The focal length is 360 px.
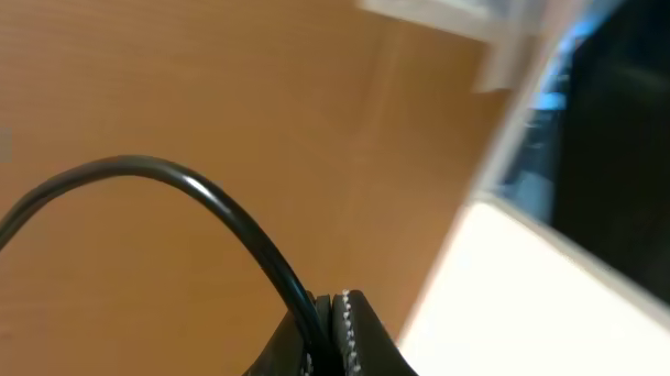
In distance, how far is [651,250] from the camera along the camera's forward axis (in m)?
0.569

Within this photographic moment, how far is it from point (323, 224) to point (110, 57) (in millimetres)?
295

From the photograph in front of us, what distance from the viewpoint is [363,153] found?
0.446 m

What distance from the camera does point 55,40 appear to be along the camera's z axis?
0.271 meters

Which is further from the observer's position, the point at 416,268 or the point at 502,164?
the point at 416,268

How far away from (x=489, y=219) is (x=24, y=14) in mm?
602

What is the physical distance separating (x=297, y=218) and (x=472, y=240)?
1.047 feet

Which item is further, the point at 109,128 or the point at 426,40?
the point at 426,40

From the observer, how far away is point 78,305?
0.387 metres

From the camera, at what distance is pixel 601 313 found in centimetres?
44.9

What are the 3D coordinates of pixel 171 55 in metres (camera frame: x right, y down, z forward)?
(-0.143, -0.116, 0.309)

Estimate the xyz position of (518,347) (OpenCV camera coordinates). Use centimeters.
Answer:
(26.9, 23.5, 52.3)

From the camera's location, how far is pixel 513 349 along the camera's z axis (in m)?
0.530

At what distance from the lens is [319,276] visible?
0.515 m

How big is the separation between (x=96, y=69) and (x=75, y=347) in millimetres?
330

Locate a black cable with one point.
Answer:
(132, 164)

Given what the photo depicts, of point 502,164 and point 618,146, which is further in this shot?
point 618,146

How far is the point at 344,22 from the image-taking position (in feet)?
1.189
